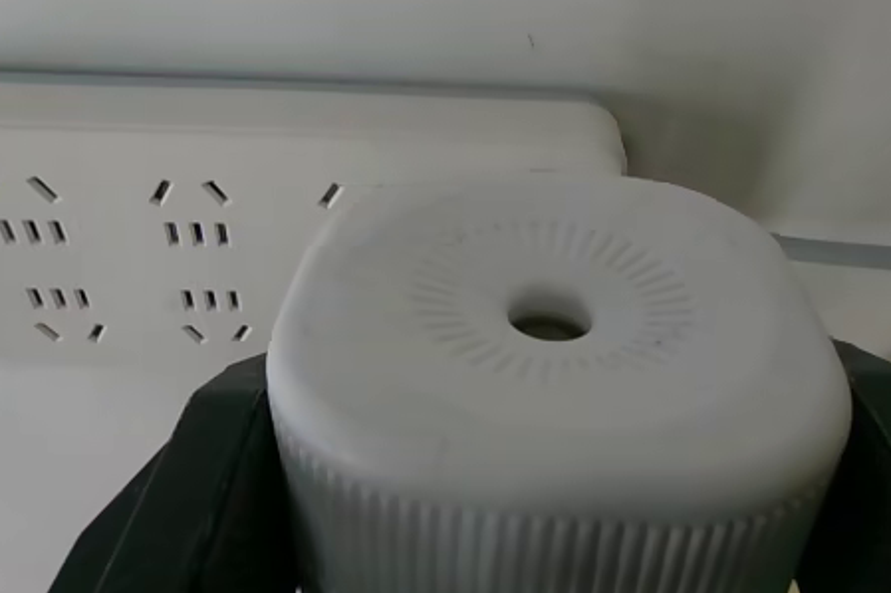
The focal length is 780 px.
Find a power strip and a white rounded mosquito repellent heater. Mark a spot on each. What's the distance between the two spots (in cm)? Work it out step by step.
Power strip: at (94, 219), depth ≈ 18.6 cm
White rounded mosquito repellent heater: at (562, 397), depth ≈ 6.9 cm
Difference in the image plane ≈ 10.0 cm
Depth difference = 18.6 - 6.9 = 11.7 cm
Straight-line distance = √(difference in the image plane² + depth difference²) = √(10.0² + 11.7²) = 15.4 cm
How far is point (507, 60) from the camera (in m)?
0.19
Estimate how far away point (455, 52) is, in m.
0.18
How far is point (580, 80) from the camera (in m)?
0.19
